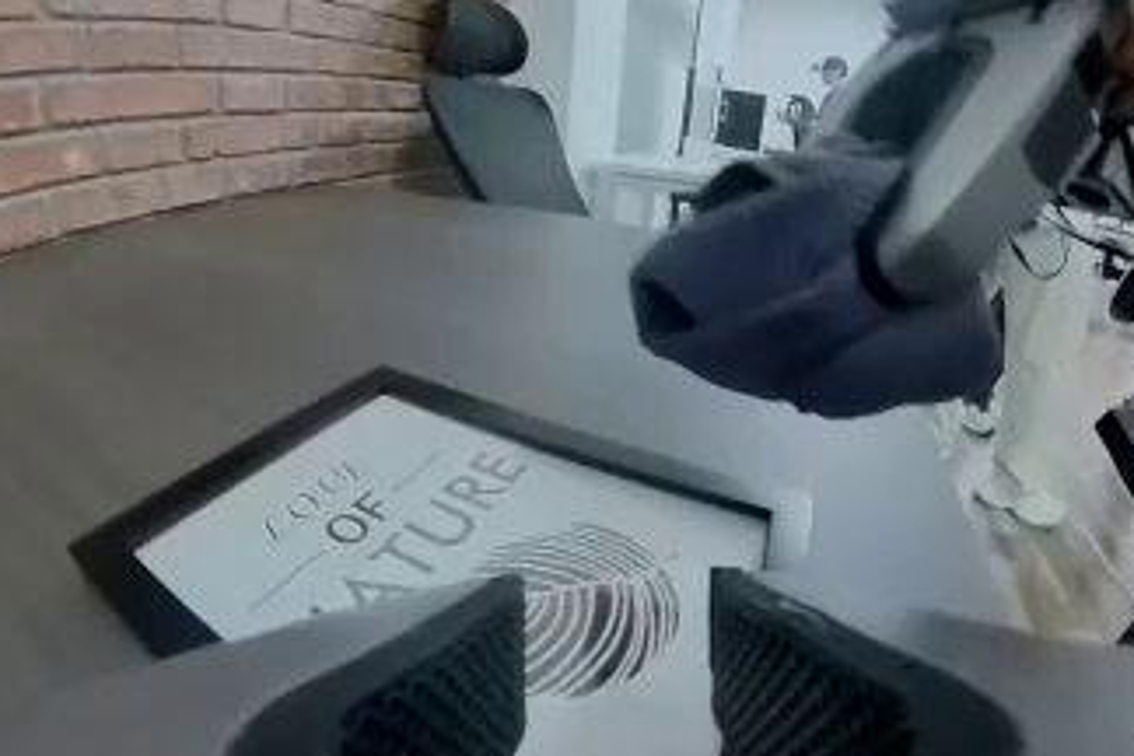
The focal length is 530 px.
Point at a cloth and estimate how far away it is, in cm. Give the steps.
Location: (757, 299)
Endpoints: (791, 157), (828, 413)
Size in pixels = √((828 - 791)² + (413 - 157)²) = 259 px
True size ≈ 6.3 cm
Depth = focal length × true size / size in pixels = 530 × 6.3 / 259 = 12.9 cm
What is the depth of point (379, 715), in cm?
5.7
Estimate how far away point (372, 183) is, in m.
0.929
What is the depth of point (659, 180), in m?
1.469
